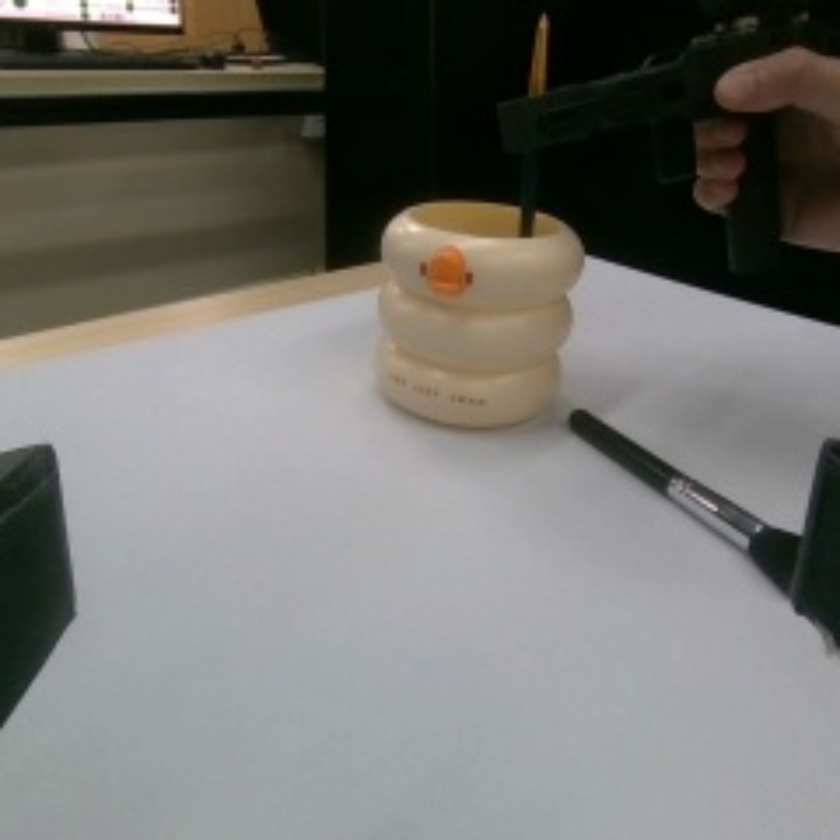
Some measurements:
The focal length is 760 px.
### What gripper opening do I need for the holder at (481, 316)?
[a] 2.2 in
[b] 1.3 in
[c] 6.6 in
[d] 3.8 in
[d] 3.8 in

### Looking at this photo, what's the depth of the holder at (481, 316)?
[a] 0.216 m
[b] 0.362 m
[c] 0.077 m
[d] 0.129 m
[b] 0.362 m

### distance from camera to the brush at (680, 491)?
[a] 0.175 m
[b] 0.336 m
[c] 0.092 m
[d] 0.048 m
[b] 0.336 m

